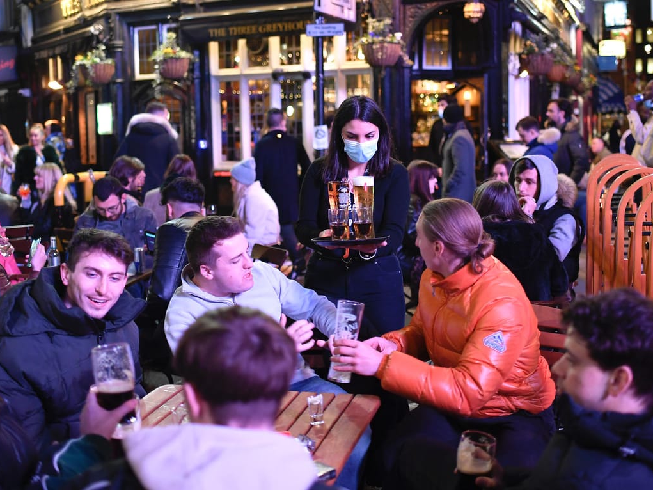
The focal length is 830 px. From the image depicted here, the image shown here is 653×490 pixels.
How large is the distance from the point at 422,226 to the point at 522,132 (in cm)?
701

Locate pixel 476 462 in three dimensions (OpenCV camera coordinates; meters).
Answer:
(0.44, 0.64, 2.44)

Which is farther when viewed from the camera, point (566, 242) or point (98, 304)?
point (566, 242)

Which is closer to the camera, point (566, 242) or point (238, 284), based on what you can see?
point (238, 284)

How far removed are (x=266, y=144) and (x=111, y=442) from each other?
25.6ft

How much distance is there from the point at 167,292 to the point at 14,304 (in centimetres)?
206

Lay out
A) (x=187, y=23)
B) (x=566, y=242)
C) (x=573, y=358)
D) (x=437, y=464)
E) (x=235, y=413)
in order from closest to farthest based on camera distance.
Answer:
(x=235, y=413), (x=573, y=358), (x=437, y=464), (x=566, y=242), (x=187, y=23)

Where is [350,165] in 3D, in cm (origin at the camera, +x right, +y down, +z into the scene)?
(13, -42, 444)

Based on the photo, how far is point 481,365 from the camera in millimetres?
3078

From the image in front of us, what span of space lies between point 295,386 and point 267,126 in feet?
21.4

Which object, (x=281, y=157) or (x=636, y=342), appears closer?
(x=636, y=342)

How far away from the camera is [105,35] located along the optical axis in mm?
16751

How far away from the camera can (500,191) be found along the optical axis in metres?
5.11

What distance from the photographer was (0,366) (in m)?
3.03

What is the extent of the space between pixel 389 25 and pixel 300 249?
17.1ft

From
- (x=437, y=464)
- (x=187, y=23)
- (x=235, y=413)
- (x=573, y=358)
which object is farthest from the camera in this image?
(x=187, y=23)

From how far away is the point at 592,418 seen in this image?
2.06m

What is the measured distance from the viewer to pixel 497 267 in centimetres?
335

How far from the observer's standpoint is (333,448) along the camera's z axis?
2.75 metres

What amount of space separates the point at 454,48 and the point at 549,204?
950 centimetres

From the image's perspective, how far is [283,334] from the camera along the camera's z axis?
1.84m

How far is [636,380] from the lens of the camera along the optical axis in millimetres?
2068

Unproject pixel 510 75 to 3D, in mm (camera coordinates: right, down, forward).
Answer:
(3429, -3161, 15391)
